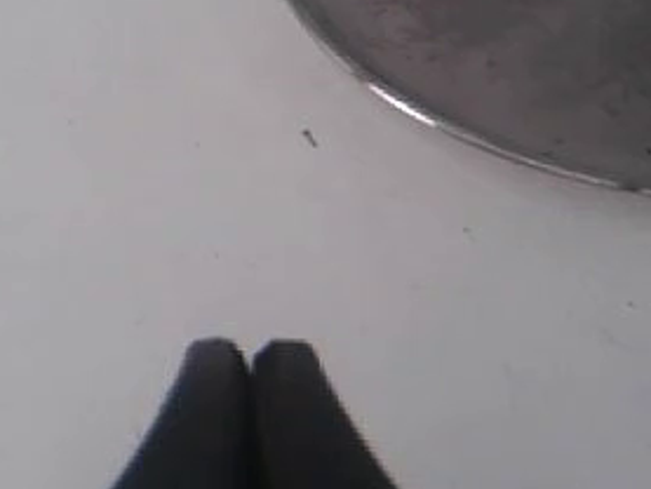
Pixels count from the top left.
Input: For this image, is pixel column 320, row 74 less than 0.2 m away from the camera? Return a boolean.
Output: false
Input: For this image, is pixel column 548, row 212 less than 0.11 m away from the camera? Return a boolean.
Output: false
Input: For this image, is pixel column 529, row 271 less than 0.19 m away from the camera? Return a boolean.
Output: false
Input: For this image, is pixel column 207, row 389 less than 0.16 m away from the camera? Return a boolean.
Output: true
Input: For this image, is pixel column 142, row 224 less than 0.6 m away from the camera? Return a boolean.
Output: true
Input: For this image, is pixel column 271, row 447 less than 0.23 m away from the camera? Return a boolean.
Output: true
